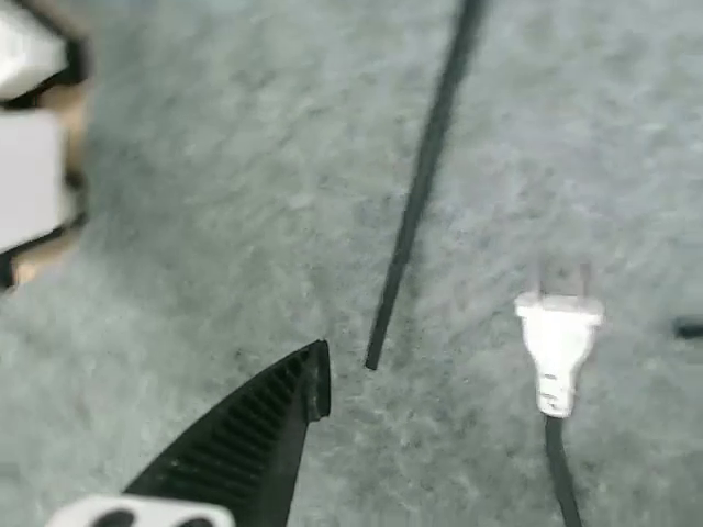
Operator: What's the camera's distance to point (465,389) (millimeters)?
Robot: 185 millimeters
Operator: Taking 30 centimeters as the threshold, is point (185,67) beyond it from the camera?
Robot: No
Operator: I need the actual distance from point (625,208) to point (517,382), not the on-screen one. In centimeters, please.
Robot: 7.0 centimeters
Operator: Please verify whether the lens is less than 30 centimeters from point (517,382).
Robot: Yes
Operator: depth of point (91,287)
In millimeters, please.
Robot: 209 millimeters
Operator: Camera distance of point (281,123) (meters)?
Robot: 0.164 meters
